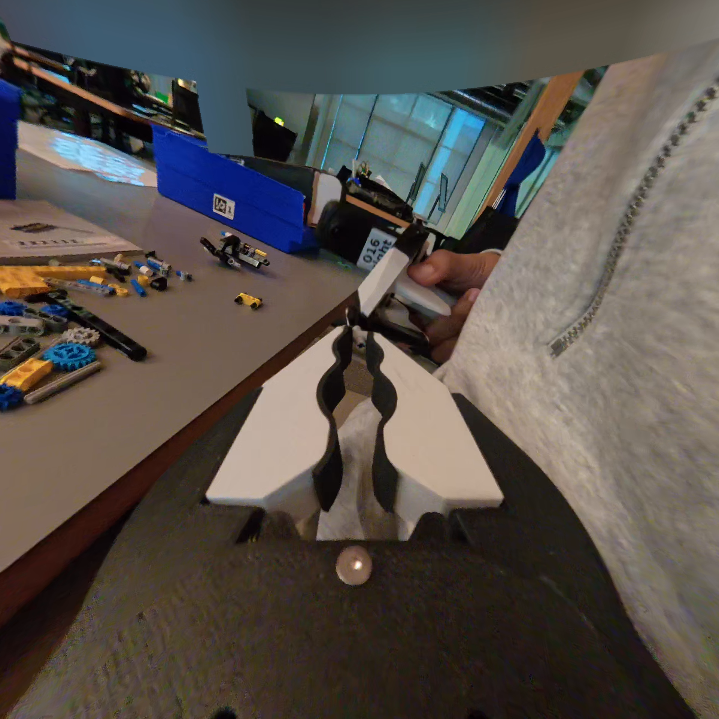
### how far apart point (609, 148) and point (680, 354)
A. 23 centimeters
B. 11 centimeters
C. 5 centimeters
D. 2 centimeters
B

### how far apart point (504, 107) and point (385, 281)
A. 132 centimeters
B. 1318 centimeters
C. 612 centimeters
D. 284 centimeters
C

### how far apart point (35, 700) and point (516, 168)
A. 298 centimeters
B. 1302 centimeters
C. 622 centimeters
A

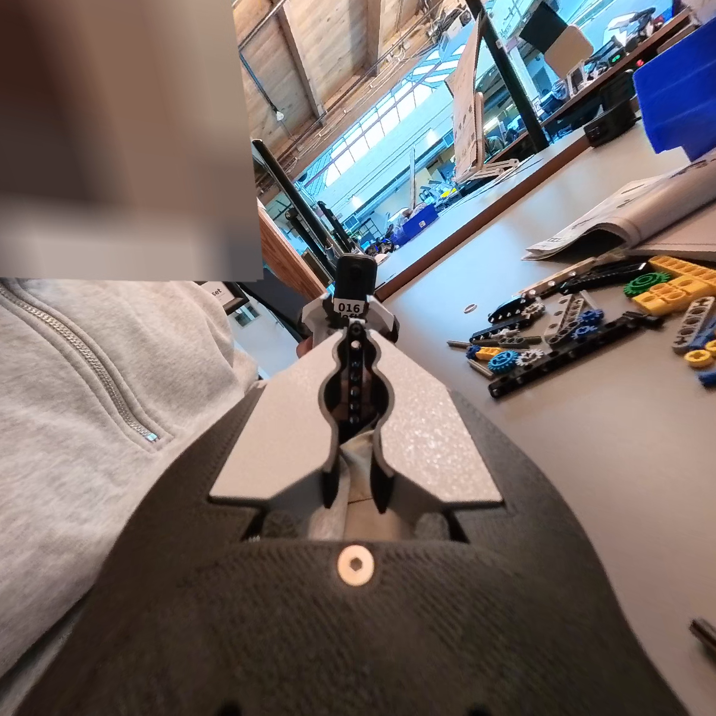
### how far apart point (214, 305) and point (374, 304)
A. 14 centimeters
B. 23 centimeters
B

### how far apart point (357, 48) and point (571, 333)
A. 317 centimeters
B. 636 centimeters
B

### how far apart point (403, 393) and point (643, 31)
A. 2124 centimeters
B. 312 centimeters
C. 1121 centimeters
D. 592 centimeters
B

